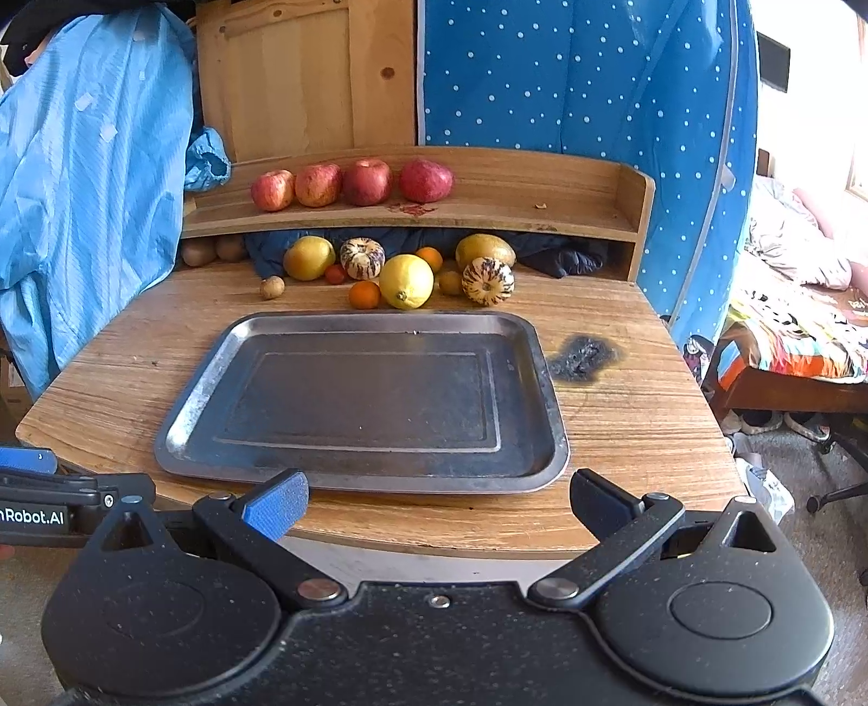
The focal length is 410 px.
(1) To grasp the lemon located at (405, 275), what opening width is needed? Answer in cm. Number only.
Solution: 5.5
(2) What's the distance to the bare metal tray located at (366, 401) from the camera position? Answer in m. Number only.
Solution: 0.315
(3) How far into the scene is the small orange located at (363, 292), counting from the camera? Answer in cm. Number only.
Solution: 40.9
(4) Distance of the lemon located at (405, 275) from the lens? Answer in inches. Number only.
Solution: 15.3
